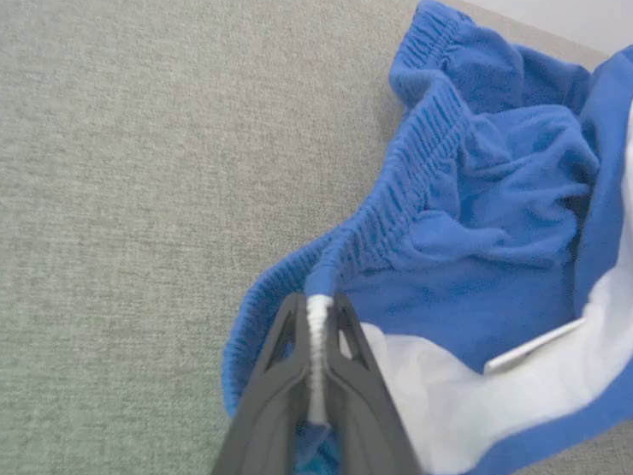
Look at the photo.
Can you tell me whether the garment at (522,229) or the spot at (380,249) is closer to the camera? The spot at (380,249).
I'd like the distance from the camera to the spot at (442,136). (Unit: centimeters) 13.1 centimeters.
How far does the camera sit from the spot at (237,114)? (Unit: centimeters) 17.8 centimeters.
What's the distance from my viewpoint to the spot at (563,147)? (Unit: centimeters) 14.0 centimeters.
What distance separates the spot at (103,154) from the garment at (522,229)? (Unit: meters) 0.146 meters.
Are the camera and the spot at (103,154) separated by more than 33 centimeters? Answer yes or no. No.
